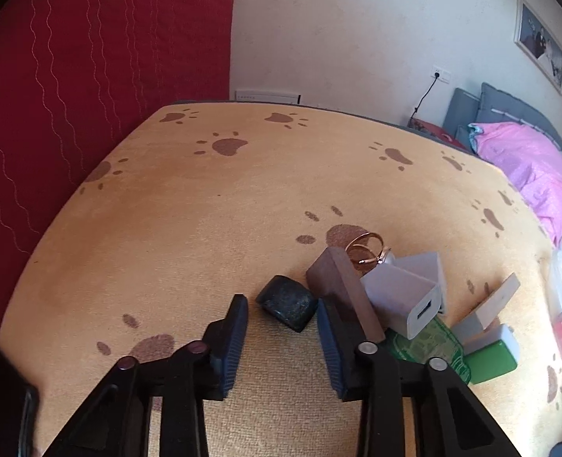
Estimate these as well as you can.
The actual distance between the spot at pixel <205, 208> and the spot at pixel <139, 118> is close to 28.5 cm.
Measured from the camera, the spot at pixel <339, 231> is 18.3 cm away.
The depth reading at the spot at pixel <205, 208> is 18.6 cm.
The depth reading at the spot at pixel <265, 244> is 16.6 cm.
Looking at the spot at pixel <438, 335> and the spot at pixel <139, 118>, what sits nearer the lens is the spot at pixel <438, 335>.
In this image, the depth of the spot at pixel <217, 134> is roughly 27.9 cm.
